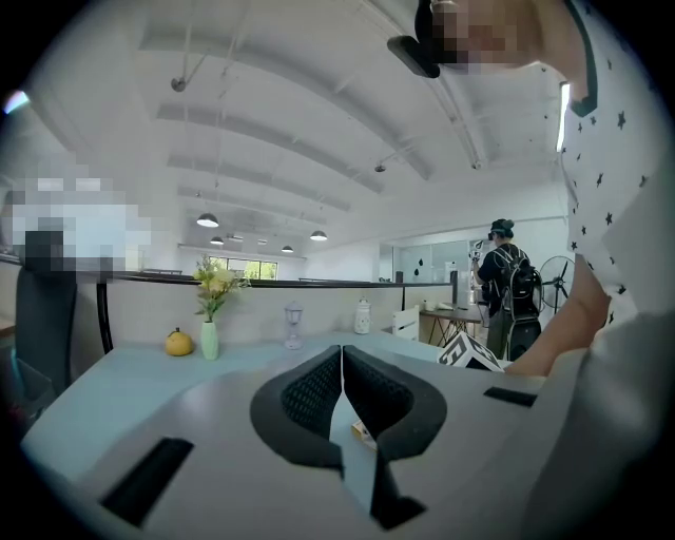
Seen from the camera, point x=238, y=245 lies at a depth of 518 centimeters.
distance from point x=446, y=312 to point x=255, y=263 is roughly 546 centimeters
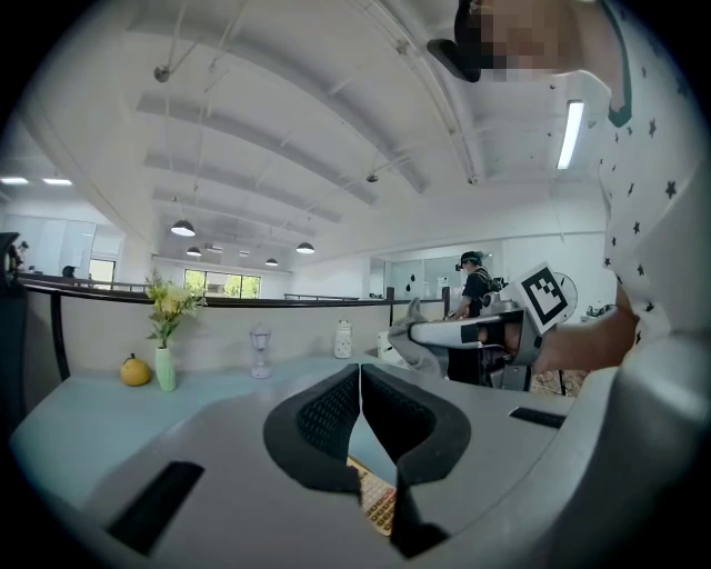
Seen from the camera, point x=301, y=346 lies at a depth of 74 centimeters.
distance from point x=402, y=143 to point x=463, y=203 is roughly 183 centimeters
